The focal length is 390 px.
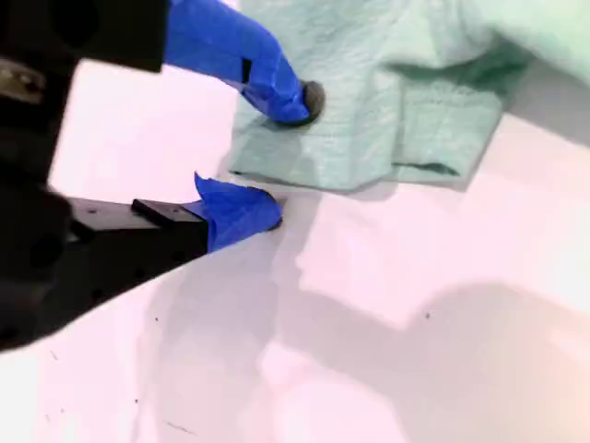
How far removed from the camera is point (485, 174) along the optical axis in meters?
0.110

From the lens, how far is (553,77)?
0.340 feet

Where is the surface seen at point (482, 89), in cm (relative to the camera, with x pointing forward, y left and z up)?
(11.2, -4.6, 3.8)

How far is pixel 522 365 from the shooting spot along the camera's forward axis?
97 mm

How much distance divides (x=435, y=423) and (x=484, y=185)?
0.071 m

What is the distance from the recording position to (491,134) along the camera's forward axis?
0.110 m

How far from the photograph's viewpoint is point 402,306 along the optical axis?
0.388 feet

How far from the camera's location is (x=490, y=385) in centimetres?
10.0

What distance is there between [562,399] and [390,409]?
0.045 m

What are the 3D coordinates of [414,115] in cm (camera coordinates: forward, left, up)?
(12.1, -3.0, 3.3)

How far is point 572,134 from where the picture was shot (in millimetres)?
99

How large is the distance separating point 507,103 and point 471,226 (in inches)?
1.49

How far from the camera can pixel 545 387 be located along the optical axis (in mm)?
93

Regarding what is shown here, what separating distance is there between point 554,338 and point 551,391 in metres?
0.013

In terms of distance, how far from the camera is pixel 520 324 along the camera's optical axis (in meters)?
0.099

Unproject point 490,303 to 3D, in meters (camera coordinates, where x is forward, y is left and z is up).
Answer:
(0.104, -0.045, -0.025)
